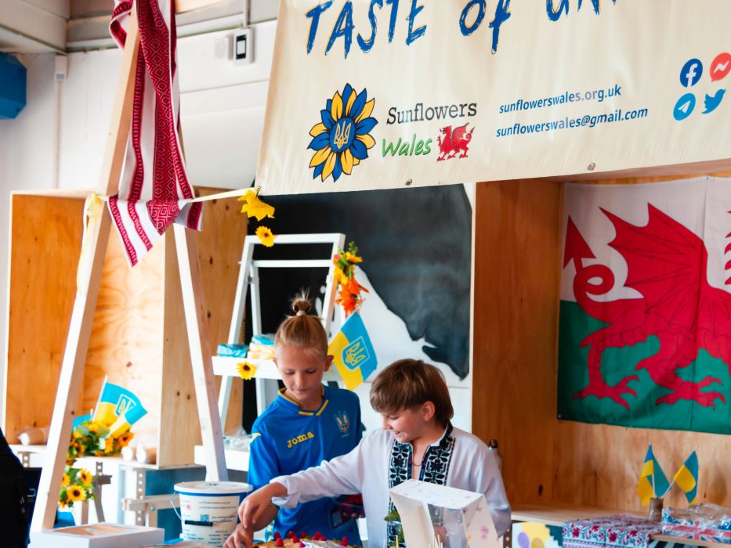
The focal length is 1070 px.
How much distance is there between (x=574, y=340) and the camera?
3.98 metres

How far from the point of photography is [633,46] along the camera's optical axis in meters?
2.62

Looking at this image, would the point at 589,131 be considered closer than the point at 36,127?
Yes

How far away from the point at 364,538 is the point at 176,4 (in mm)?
2403

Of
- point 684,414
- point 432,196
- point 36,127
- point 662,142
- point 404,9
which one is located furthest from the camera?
point 36,127

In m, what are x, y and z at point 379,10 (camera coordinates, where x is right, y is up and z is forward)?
(0.04, 0.79, 3.18)

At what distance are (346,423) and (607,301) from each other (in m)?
1.13

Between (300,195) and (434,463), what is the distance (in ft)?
8.05

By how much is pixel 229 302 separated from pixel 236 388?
0.41 meters

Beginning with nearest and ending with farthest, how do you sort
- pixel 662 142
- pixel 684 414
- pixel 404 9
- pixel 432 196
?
pixel 662 142 → pixel 404 9 → pixel 684 414 → pixel 432 196

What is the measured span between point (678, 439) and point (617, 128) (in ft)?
5.08

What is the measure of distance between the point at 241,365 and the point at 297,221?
0.86 metres

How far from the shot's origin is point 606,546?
3.35 meters

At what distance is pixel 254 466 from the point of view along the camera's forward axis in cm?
327

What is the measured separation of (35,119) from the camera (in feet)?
19.5

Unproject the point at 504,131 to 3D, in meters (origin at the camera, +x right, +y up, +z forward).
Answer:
(0.38, 0.39, 2.86)

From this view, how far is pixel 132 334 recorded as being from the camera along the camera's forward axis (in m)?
5.23

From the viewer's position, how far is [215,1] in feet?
11.1

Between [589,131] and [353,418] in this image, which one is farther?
[353,418]

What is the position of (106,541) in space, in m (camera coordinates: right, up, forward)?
(-0.69, -0.71, 2.89)

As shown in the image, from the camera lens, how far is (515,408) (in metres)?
3.85

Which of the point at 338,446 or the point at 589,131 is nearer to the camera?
the point at 589,131

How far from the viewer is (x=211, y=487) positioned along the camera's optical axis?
2.98m
